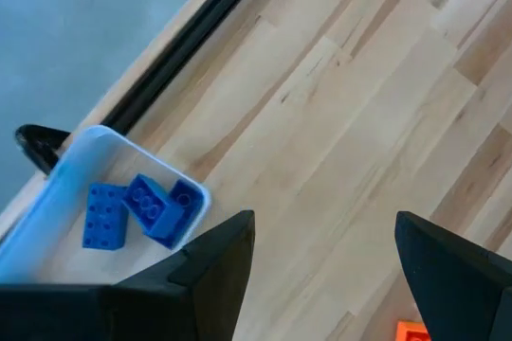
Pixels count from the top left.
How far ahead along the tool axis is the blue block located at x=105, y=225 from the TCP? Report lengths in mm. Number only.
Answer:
169
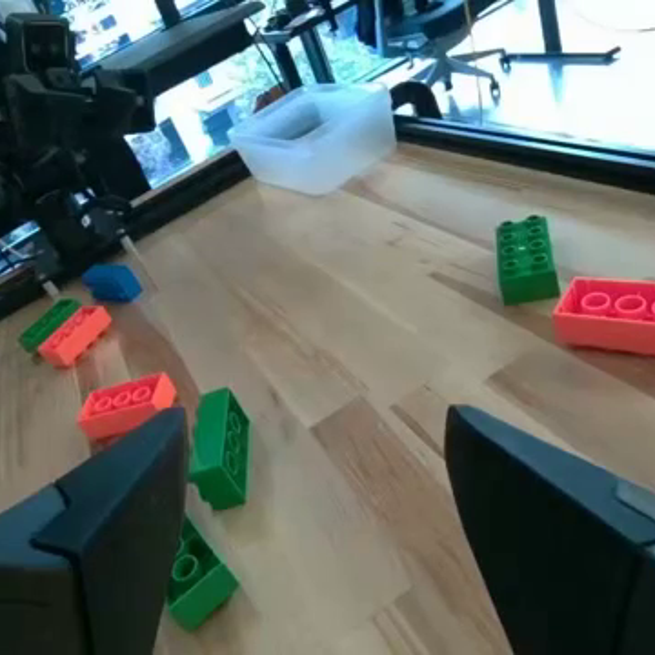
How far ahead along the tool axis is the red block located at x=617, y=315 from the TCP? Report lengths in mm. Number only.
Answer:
176
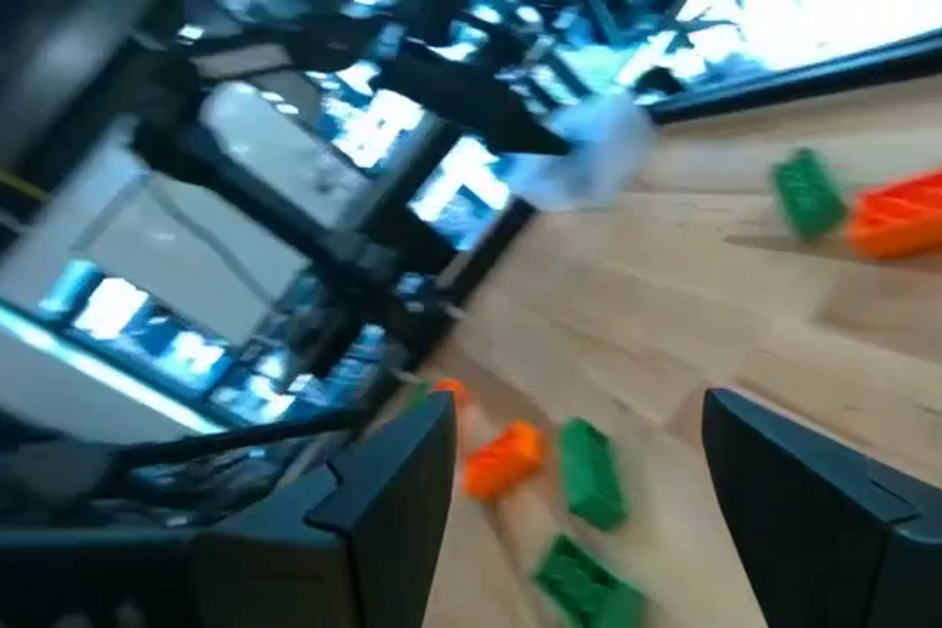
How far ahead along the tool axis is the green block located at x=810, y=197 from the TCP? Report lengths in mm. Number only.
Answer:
246
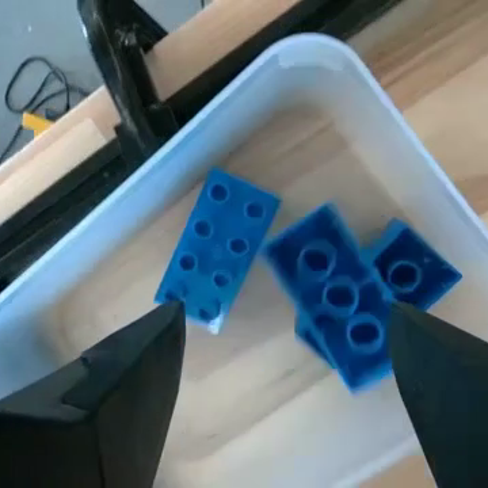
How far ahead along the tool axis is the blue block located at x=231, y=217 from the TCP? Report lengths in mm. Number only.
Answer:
76
